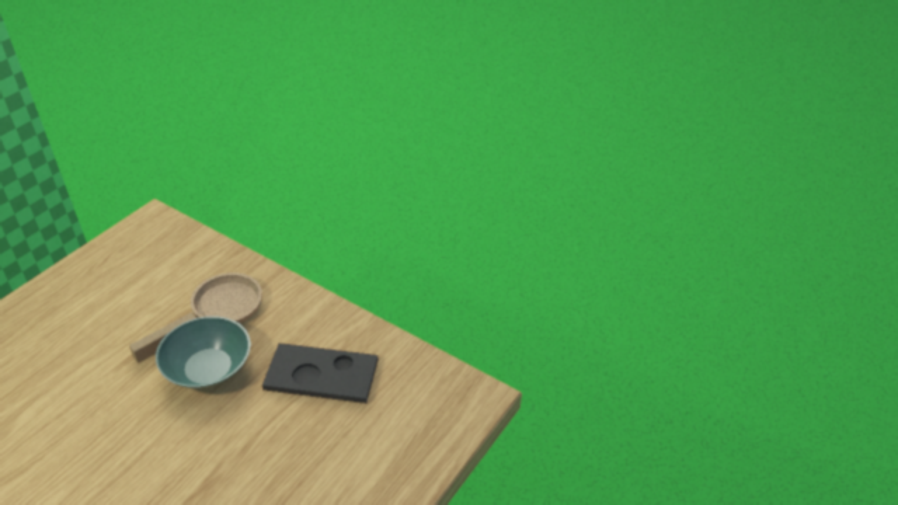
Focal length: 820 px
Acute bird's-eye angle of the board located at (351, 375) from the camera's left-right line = 8°
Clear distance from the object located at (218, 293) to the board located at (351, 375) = 5.4cm
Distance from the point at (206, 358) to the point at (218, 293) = 9.7cm
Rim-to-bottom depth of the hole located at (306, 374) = 0.5cm
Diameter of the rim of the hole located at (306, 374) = 3.0cm
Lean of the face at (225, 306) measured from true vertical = 90°
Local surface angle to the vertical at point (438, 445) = 90°
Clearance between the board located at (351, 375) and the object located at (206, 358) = 2.5cm
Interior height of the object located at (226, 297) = 1.0cm
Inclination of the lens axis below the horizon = 43°
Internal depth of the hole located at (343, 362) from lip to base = 0.6cm
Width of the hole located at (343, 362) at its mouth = 2.1cm
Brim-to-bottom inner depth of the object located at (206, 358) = 2.6cm
